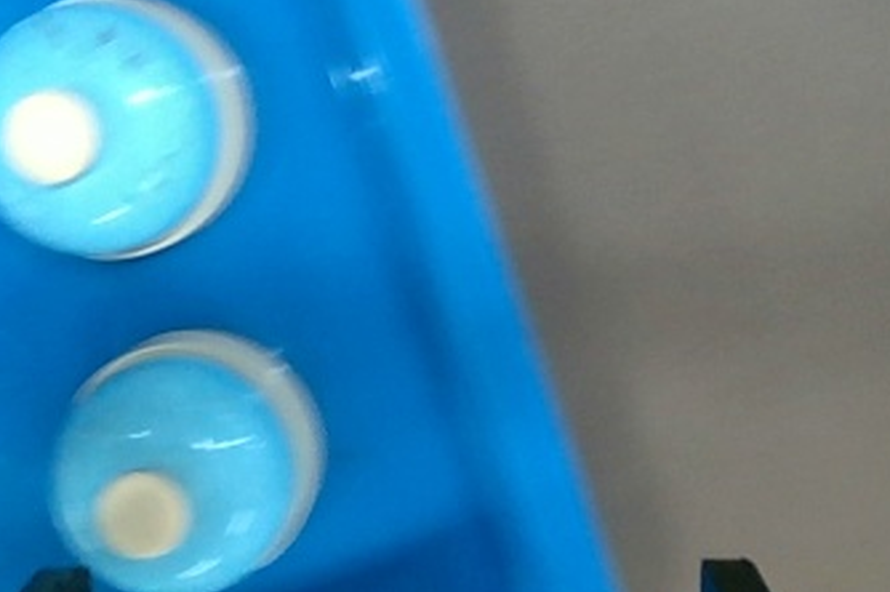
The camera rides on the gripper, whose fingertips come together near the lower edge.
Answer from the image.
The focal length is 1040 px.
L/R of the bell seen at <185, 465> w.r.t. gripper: Left
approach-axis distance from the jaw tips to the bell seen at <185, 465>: 7 centimetres
